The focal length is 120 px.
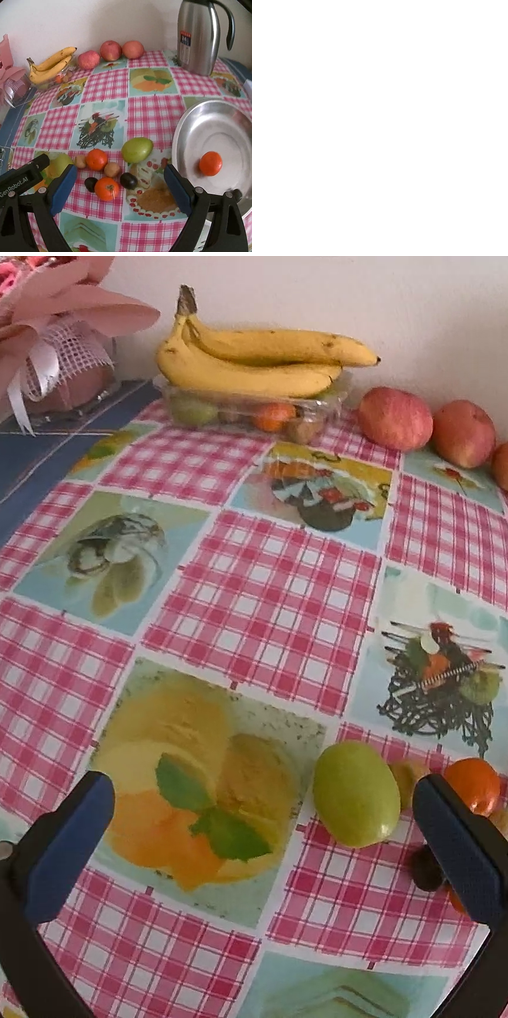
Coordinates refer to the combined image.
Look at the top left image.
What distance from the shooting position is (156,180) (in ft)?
0.560

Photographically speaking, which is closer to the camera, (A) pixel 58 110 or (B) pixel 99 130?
(B) pixel 99 130

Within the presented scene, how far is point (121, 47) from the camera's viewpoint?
14.59 inches

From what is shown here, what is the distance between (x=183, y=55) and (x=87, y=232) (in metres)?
0.467

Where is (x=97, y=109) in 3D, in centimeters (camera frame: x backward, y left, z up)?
(-26.9, 6.5, 4.0)

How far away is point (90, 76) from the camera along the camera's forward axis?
345mm

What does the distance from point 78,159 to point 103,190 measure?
7.5cm

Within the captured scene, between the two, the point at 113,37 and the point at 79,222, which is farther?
the point at 113,37

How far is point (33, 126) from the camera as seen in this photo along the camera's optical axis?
0.962ft

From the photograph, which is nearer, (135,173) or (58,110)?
(135,173)

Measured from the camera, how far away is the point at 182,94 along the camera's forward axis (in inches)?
9.71

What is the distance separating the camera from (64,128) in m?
0.260

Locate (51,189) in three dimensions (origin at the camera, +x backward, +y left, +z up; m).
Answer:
(-0.062, 0.052, -0.044)

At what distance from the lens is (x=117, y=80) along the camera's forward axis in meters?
0.305

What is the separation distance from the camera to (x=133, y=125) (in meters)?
0.229

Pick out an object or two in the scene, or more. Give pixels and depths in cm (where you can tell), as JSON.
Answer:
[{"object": "brown fruit", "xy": [111, 169], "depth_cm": 17.2}, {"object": "steel plate", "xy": [187, 124], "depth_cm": 18.9}, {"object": "steel jug", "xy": [197, 37]}, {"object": "green fruit", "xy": [137, 150], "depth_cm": 17.0}]

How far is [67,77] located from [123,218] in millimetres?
434

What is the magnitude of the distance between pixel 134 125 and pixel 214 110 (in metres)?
0.174
